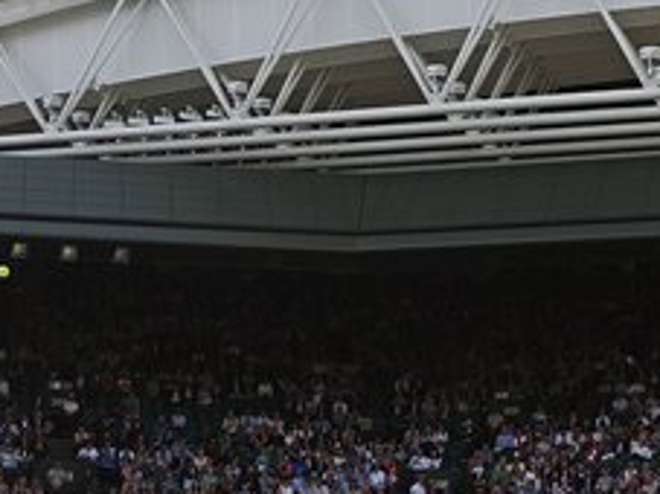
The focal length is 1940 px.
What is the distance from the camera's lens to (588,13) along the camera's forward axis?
1832 inches

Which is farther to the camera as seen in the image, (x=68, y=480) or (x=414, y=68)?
(x=68, y=480)

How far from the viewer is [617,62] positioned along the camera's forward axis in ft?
174

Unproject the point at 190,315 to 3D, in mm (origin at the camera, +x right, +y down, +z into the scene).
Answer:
(-4458, 2187, 62004)

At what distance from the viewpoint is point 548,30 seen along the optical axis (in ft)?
157

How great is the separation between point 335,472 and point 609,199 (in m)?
11.2

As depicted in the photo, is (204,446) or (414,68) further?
(204,446)

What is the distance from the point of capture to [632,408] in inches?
2220

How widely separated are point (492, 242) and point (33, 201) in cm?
1294

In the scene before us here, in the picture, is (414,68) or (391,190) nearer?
(414,68)

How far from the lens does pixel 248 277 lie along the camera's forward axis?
62468 mm

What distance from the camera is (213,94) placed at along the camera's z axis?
5437 centimetres

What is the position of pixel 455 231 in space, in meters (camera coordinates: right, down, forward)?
(3.56, -0.45, 55.13)

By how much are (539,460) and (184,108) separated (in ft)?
46.6

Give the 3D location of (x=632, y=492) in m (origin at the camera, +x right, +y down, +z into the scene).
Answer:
(8.17, 6.64, 52.06)

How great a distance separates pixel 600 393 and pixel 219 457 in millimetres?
11473

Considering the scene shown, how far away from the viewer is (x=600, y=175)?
54.0 meters

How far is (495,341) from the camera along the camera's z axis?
60443 millimetres

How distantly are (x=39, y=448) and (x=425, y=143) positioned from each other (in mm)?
15673

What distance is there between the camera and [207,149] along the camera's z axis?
174 ft

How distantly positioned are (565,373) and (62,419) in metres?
15.2
